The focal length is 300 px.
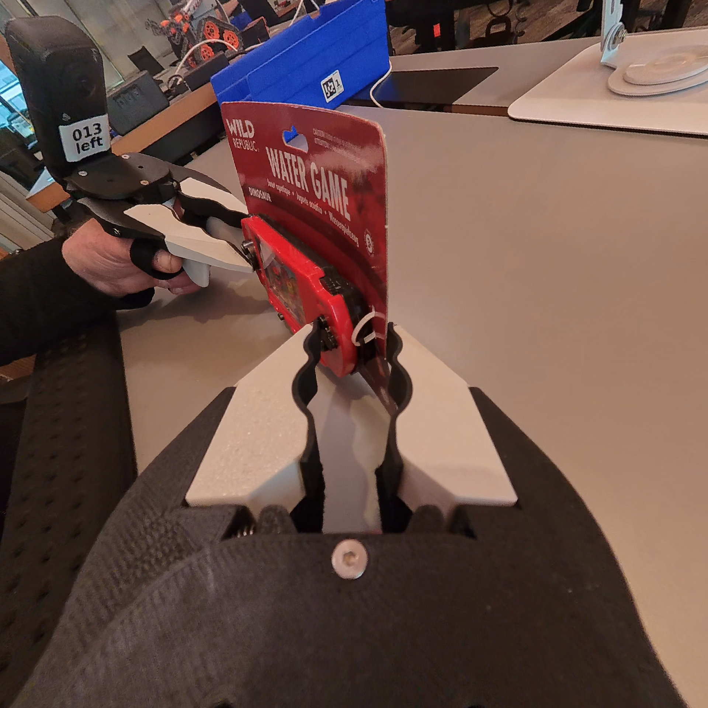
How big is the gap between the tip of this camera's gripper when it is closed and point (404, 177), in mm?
269

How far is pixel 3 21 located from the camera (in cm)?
415.5

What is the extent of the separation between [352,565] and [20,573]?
0.901ft

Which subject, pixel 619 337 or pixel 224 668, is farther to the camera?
pixel 619 337

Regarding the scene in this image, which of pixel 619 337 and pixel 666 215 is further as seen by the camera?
pixel 666 215

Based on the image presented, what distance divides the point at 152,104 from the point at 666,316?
2.985 ft

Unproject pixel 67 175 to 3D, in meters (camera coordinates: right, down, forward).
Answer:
(-0.231, -0.144, 0.239)

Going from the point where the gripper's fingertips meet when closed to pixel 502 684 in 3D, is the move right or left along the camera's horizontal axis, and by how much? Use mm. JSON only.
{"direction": "right", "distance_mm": 18}

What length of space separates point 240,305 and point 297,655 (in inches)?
12.06

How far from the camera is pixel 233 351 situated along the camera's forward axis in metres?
0.274

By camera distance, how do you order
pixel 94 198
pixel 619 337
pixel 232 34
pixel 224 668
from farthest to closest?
pixel 232 34 > pixel 94 198 > pixel 619 337 > pixel 224 668

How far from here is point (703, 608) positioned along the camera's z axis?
10.7cm

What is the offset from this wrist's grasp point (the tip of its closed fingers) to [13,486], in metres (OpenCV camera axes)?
(-0.275, 0.122, 0.087)

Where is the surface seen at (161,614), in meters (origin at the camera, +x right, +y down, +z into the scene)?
(-0.028, 0.038, 0.043)

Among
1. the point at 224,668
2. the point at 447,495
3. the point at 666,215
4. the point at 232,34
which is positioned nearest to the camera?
the point at 224,668

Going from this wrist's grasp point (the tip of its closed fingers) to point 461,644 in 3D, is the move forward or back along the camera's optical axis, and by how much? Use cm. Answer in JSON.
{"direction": "back", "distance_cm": 11.2}

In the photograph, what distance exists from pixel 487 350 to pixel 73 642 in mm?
199

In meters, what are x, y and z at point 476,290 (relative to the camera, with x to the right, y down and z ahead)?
(0.091, -0.047, 0.219)

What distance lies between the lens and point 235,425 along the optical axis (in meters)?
0.079

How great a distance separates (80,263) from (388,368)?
327 mm

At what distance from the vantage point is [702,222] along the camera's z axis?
0.188 meters

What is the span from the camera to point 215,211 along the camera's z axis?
26.2 centimetres

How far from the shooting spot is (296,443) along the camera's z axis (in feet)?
0.243

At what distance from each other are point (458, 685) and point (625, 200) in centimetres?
30.1

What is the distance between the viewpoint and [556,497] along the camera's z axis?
2.48 inches

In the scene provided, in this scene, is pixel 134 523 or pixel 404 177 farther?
pixel 404 177

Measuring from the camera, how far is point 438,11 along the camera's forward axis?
165.8cm
